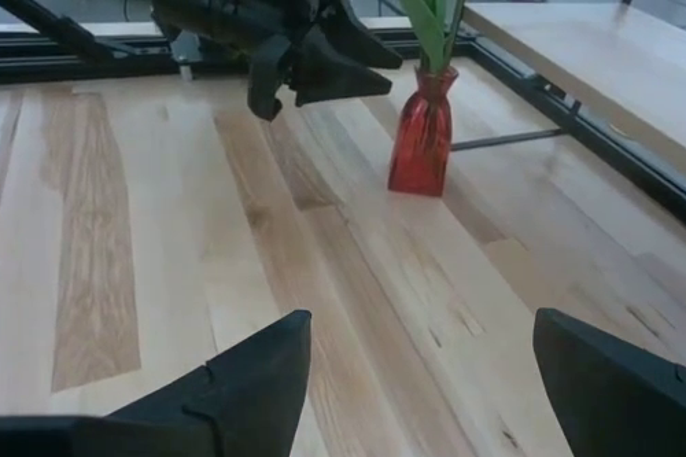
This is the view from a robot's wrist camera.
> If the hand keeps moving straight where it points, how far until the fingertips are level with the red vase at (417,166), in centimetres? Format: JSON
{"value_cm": 31}
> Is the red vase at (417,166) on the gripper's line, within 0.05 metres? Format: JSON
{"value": true}
